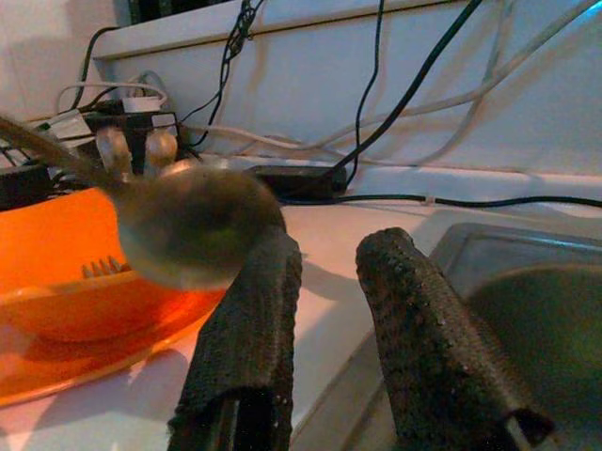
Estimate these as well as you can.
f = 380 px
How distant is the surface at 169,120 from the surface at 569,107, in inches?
18.8

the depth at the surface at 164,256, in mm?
140

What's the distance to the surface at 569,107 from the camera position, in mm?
316

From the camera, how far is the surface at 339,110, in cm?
43.2

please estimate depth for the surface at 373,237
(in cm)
9.5

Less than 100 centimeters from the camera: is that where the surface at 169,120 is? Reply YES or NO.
YES

